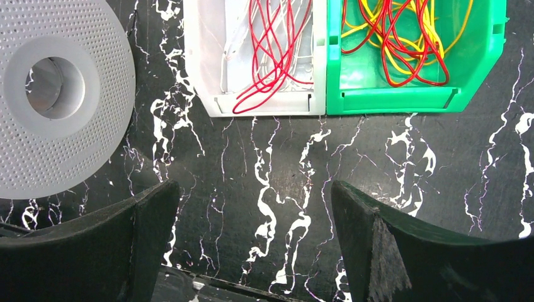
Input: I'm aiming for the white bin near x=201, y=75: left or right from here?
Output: left
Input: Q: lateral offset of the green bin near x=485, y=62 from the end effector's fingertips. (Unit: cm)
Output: 16.9 to the right
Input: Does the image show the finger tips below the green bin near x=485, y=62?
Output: yes
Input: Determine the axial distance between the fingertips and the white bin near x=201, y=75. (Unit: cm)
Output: 13.0
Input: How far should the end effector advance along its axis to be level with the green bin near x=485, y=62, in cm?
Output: 9.4
